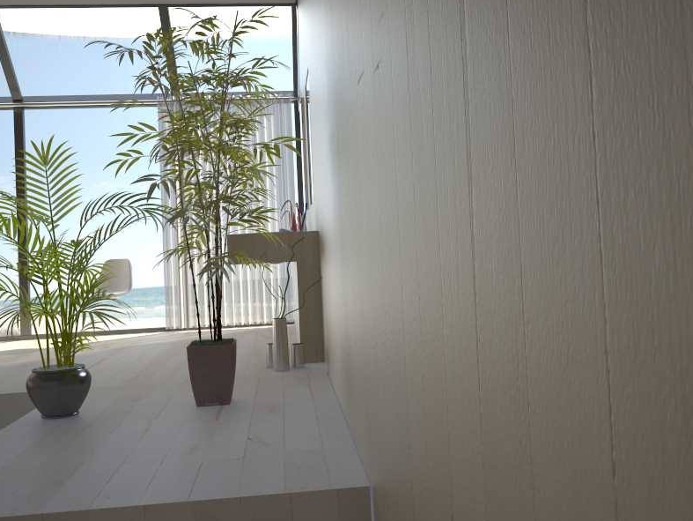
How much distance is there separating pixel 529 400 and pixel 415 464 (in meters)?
0.72

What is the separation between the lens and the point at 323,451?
2.56 meters

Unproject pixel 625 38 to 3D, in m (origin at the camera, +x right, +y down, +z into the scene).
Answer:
(0.17, -0.14, 0.47)

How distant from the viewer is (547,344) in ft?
2.14

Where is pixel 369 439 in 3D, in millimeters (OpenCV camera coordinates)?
(64, 493, 2178)

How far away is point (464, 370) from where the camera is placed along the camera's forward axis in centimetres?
97

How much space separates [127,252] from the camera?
56.0 feet

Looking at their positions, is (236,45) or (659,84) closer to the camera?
(659,84)

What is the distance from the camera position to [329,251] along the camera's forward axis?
3.58 m

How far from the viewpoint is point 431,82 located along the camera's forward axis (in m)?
1.07

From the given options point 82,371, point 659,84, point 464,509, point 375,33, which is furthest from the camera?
point 82,371

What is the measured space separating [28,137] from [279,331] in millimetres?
13960

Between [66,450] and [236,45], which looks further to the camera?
[236,45]

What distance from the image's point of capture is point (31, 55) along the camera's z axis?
16484 millimetres

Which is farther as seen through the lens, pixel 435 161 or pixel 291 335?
pixel 291 335

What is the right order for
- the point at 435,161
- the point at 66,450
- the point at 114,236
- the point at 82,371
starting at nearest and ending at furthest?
the point at 435,161, the point at 66,450, the point at 82,371, the point at 114,236

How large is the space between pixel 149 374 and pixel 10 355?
1871 mm

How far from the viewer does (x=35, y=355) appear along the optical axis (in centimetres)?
575

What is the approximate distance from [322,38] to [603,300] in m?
3.05

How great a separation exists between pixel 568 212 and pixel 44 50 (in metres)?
17.8

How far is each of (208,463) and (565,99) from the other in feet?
7.07

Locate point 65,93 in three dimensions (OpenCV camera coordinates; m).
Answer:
(-5.98, -3.55, 16.72)

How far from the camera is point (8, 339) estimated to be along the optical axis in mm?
6987
